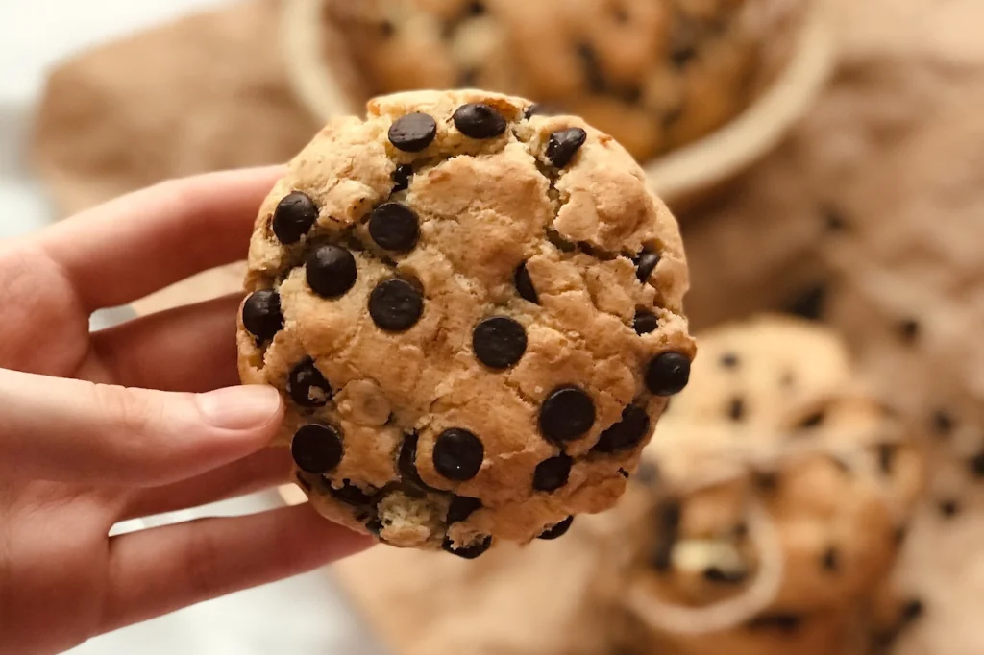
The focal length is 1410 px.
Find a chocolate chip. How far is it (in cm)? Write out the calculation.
Pixel: (625, 432)
Endpoints: (595, 451), (647, 414)
Span in the image = √((647 − 595)² + (451 − 414)²) = 64 px
Physical span ≈ 1.1 cm
Depth = focal length × physical span / span in the image = 1410 × 1.1 / 64 = 24.2 cm
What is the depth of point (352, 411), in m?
0.239
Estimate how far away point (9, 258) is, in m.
0.276
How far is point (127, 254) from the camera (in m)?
0.291
